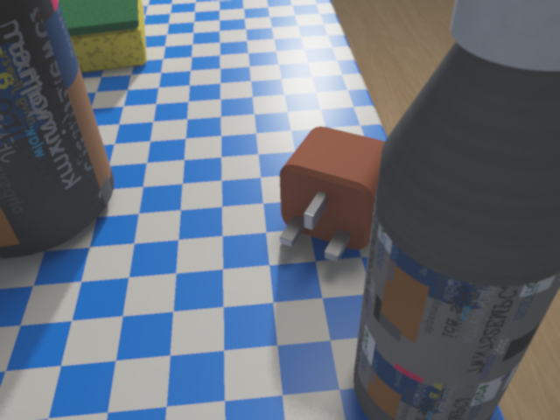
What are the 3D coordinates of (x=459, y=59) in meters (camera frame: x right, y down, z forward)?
(0.036, -0.030, 0.106)

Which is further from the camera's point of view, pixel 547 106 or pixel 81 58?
pixel 81 58

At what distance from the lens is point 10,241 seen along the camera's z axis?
0.774 feet

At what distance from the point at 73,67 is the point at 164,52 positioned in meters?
0.188

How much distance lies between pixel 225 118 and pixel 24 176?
0.467ft

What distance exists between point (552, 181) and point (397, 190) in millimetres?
31

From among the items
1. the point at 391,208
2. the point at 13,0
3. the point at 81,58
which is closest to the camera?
the point at 391,208

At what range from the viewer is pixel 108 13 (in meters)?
0.376

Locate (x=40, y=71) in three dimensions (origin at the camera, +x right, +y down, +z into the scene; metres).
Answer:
(-0.094, -0.054, 0.206)

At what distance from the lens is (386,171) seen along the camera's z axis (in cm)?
12.4

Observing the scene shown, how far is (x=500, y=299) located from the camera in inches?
4.77

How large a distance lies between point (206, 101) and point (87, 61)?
0.326ft

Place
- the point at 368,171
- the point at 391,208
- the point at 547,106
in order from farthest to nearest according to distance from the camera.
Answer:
1. the point at 368,171
2. the point at 391,208
3. the point at 547,106

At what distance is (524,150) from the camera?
0.334 ft

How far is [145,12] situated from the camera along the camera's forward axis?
462mm

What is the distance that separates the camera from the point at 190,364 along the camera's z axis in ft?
0.676

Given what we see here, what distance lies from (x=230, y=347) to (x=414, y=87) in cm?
200.4

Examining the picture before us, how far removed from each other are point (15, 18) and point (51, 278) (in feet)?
0.371

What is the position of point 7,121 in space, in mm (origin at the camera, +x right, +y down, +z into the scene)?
(-105, -34, 203)

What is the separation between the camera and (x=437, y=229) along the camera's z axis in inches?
4.49

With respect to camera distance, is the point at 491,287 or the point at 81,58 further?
the point at 81,58

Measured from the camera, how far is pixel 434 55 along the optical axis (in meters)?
2.255
